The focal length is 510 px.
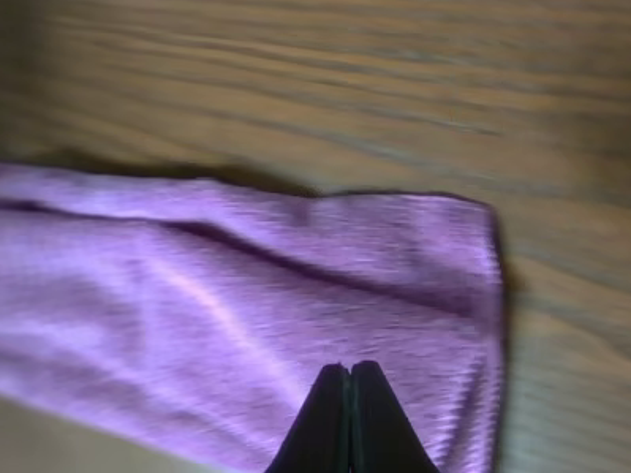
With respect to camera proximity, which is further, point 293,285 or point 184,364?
point 184,364

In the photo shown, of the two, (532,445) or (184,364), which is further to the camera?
(184,364)

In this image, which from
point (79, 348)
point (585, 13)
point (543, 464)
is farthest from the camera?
point (79, 348)

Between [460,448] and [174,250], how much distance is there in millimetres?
129

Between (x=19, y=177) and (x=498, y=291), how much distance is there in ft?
0.73

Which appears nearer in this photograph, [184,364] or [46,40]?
[184,364]

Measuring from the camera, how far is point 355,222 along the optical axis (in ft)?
0.61

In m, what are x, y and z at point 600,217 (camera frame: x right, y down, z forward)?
(0.087, -0.006, 0.152)

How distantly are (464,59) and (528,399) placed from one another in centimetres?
11.4

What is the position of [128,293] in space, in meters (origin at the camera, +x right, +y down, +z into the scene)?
(-0.080, 0.024, 0.226)

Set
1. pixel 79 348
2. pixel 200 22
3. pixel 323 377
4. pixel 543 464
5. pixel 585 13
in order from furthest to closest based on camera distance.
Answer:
pixel 79 348 → pixel 200 22 → pixel 543 464 → pixel 585 13 → pixel 323 377

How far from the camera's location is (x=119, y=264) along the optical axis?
8.86 inches

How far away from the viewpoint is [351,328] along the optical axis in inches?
7.12

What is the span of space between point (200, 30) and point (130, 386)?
157mm

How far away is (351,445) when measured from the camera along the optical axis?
7.0cm

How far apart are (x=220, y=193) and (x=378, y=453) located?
0.520 feet

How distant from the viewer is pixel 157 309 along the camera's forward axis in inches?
8.69

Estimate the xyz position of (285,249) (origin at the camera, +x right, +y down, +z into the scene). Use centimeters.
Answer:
(-1.1, 0.5, 19.6)

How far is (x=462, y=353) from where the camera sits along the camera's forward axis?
168 millimetres

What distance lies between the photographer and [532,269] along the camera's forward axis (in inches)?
6.40

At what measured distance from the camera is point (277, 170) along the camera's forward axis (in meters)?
0.20

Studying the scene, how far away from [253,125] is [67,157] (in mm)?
105

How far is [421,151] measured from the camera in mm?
174
